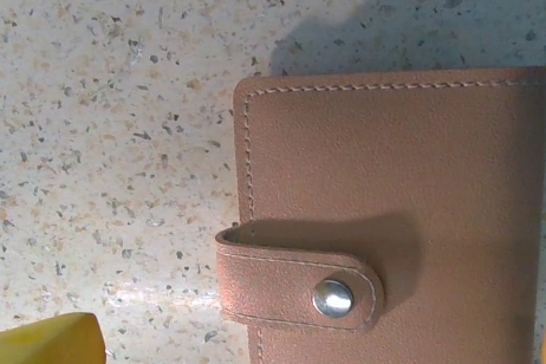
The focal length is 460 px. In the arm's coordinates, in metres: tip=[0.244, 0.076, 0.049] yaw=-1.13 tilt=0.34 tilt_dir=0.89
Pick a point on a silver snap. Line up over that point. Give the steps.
Silver snap: pixel (333, 297)
Spot straight below the gripper: (332, 300)
Gap right in the image: about 0.000 m
Gap up in the image: about 0.001 m
Image right, in the arm's axes = (cos(yaw), sin(yaw)) = (cos(-1.13), sin(-1.13)) = (0.427, -0.904)
Image up, in the arm's axes = (-sin(yaw), cos(yaw)) = (0.904, 0.427)
Move = gap right * image right + gap up * image up = 0.000 * (0.427, -0.904) + 0.001 * (0.904, 0.427) = (0.001, 0.000) m
Goal = tip + move = (0.244, 0.076) + (0.001, 0.000) = (0.245, 0.076) m
Distance to move = sqrt(0.001^2 + 0.000^2) = 0.001 m
Lined up before the move (within 0.02 m)? 0.001 < 0.02, so yes
